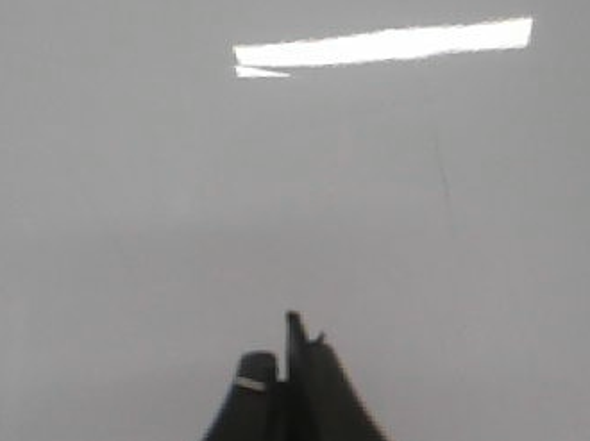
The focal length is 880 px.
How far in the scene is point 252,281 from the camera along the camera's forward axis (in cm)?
35.2

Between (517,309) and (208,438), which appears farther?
(517,309)

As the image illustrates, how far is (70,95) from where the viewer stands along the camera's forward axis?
34.9 cm

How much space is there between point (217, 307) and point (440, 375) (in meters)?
0.092

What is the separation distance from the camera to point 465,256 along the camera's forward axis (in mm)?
348

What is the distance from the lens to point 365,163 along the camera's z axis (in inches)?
13.63

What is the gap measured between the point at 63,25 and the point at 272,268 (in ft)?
0.419

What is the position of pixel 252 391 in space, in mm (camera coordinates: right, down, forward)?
(-5, 19, 101)

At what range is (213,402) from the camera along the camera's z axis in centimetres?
35.7

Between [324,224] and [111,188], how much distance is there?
8.6 cm

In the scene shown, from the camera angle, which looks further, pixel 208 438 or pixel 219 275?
pixel 219 275

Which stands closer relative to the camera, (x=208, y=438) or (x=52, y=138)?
(x=208, y=438)

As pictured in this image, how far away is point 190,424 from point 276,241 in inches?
3.20

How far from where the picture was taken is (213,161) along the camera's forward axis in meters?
0.349

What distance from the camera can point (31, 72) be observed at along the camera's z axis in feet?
1.143

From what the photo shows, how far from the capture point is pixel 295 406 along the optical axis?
97mm

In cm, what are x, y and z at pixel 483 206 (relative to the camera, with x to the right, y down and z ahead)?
(7.4, -0.6, 34.6)

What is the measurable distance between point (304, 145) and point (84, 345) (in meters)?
0.120

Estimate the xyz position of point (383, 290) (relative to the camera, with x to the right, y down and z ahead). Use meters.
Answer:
(0.035, 0.027, 0.350)

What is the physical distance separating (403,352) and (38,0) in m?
0.201

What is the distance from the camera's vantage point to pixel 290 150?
34.7 cm
